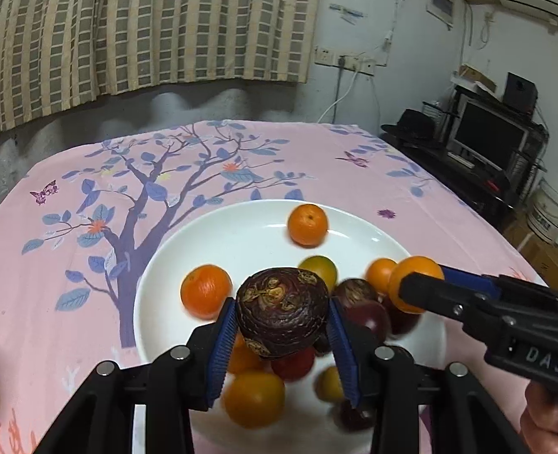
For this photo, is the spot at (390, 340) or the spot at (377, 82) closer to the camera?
Closer: the spot at (390, 340)

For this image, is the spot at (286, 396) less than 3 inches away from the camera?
no

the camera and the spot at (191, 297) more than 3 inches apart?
yes

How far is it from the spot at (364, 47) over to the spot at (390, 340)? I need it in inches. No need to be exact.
Around 50 inches.

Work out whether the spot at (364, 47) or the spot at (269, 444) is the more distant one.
Farther: the spot at (364, 47)

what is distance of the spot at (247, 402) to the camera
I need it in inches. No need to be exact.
I'd estimate 5 inches.

